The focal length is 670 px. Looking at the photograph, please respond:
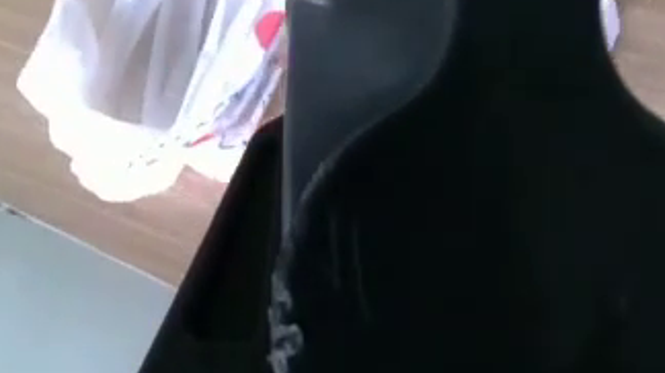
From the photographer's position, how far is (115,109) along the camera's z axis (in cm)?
51.6

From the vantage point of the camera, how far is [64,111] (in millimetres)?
447

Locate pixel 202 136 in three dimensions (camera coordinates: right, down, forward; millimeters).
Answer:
(-85, -33, 440)

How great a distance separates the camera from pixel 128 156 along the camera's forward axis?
0.438 metres

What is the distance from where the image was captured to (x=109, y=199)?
0.512 m

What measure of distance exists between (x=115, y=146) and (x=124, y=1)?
0.146 metres

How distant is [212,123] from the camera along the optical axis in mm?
437

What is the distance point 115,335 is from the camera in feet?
4.455

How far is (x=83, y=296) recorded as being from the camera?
1.409 meters

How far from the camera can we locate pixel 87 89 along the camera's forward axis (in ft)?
1.627

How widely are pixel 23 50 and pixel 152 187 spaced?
0.713 ft

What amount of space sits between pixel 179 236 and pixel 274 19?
0.168 meters

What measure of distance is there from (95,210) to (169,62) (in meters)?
0.127

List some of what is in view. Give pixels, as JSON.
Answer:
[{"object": "container", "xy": [512, 298]}]

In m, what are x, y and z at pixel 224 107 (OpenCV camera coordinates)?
(-0.070, -0.052, 0.439)
